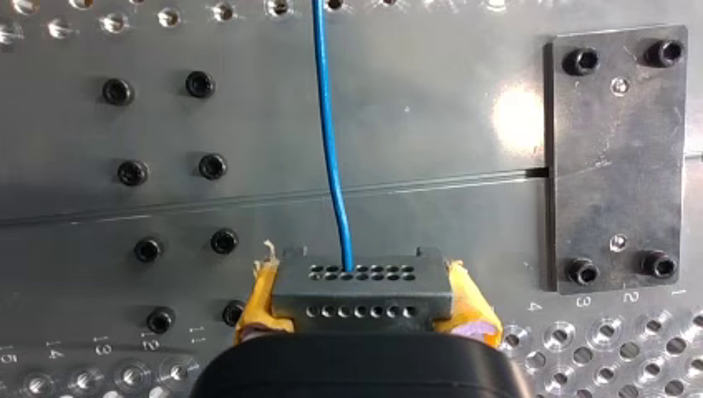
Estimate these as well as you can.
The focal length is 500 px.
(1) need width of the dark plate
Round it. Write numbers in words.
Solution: five centimetres
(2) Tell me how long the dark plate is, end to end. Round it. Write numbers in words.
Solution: ten centimetres
